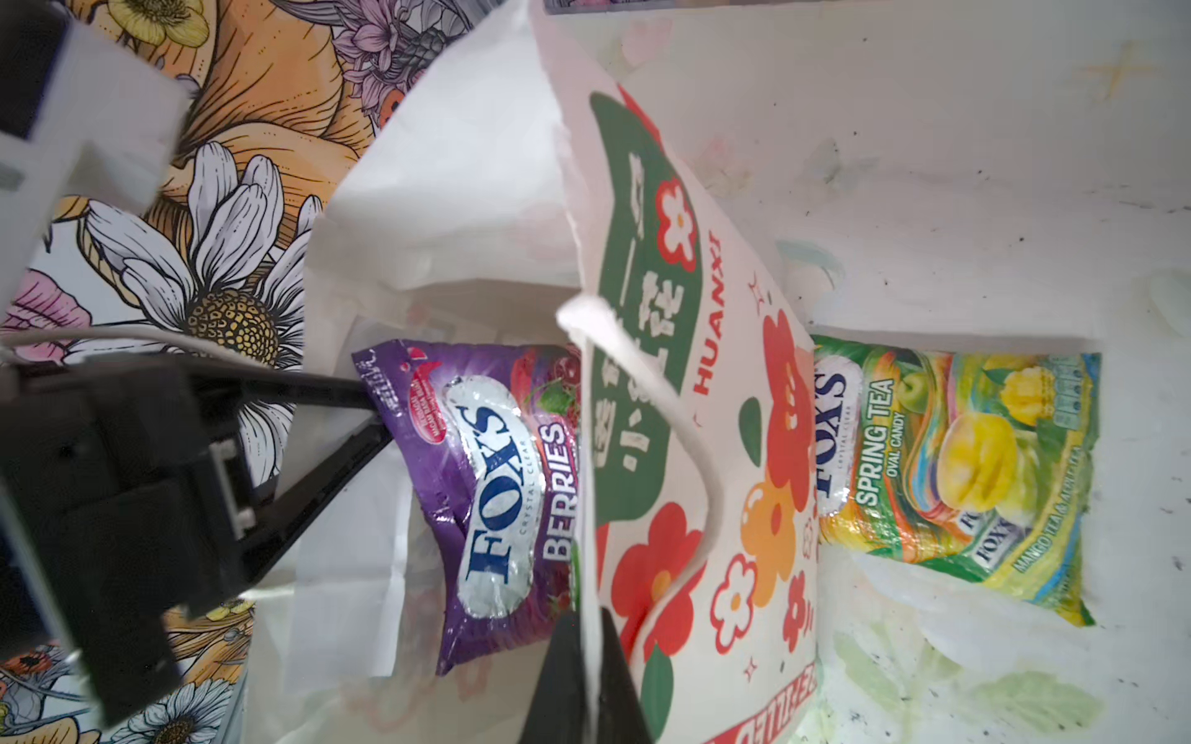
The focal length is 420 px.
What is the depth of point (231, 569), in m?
0.115
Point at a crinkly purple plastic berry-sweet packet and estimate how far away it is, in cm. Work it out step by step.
Pixel: (477, 409)
Edge pixels: (462, 344), (540, 639)
Size in pixels = √((540 - 462)² + (639 - 344)²) = 305 px
Actual size ≈ 10.9 cm
Depth = focal length · actual size / size in pixels = 420 · 10.9 / 305 = 15.0 cm
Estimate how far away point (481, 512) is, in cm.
15.6
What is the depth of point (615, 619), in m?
0.091
